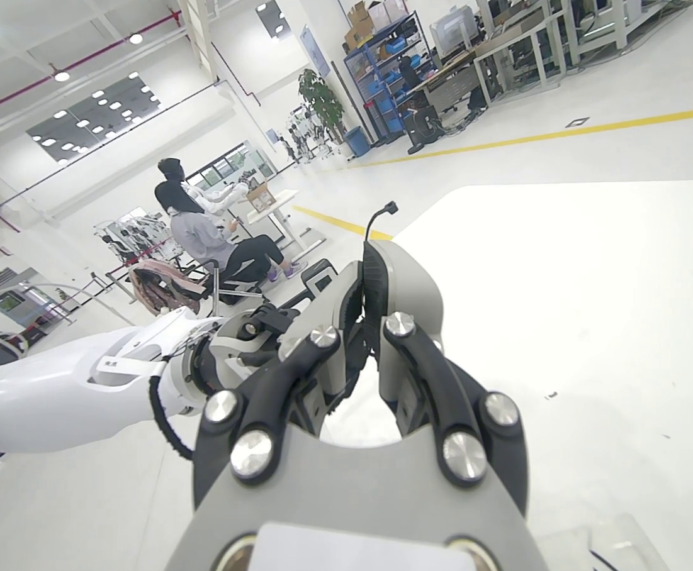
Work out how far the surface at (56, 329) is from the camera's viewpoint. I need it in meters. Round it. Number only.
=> 5.1
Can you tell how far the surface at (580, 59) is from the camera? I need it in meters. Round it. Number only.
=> 2.8
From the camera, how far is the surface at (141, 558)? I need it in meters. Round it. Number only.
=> 1.3
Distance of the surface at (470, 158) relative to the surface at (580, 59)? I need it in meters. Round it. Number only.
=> 2.0
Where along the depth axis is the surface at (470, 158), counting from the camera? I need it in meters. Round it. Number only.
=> 2.6
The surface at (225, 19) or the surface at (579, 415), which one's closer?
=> surface at (579, 415)
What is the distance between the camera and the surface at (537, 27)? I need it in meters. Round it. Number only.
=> 2.6
